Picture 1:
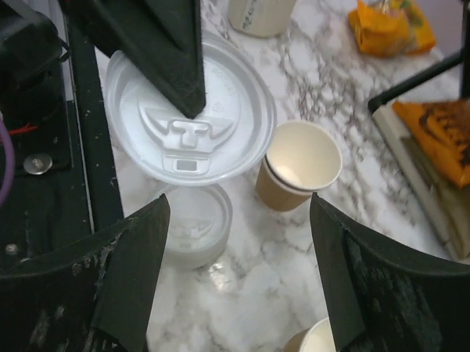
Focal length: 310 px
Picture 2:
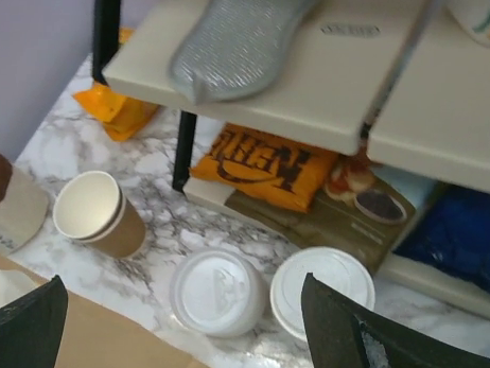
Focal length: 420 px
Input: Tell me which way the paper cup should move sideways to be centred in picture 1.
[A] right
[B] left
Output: B
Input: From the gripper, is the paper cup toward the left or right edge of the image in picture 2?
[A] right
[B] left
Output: B
